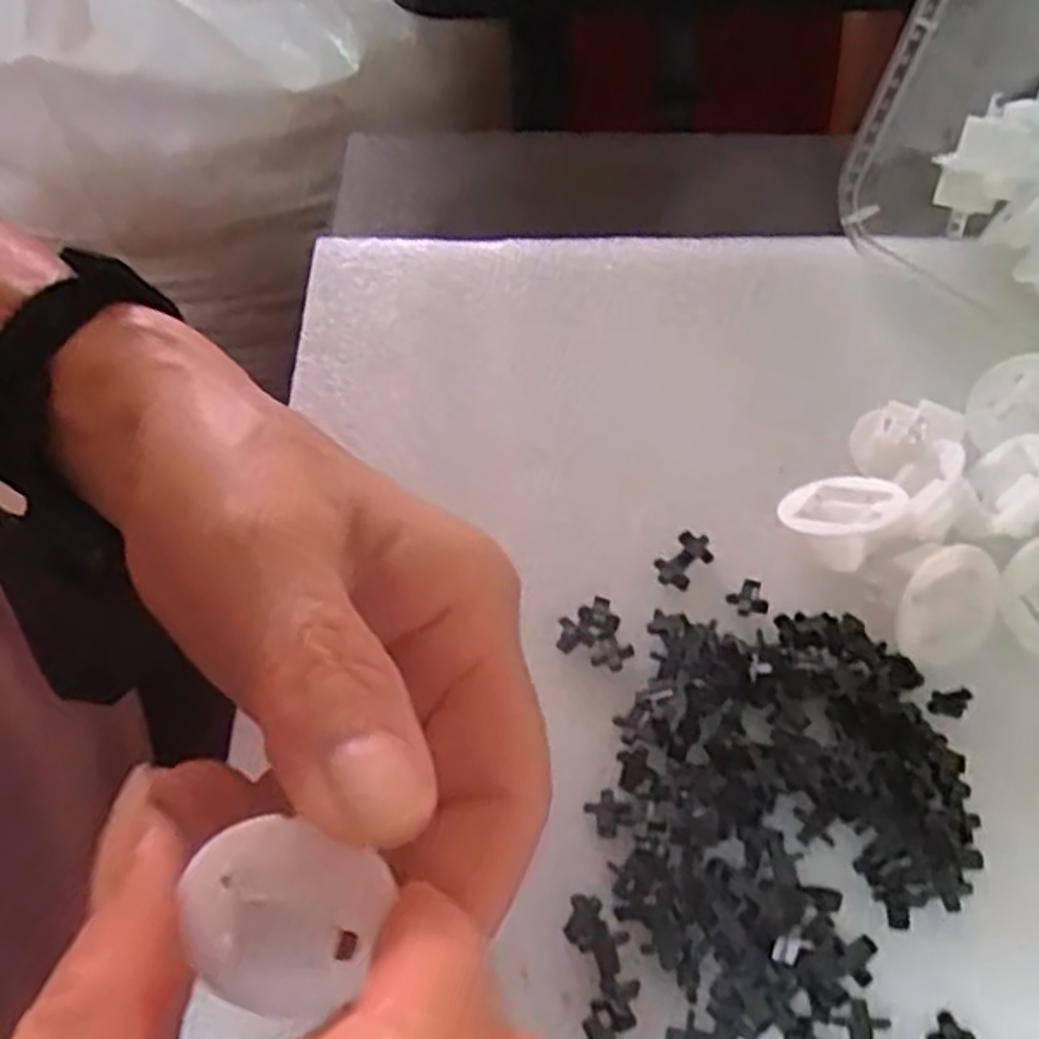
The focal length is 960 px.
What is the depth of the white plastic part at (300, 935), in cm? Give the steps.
Opposite edges: (180, 878), (372, 955)
Real span ≈ 3.2 cm
Span in the image = √((372 − 180)² + (955 − 878)²) = 207 px
Depth = focal length × real span ÷ span in the image = 960 × 3.2 ÷ 207 = 14.8 cm
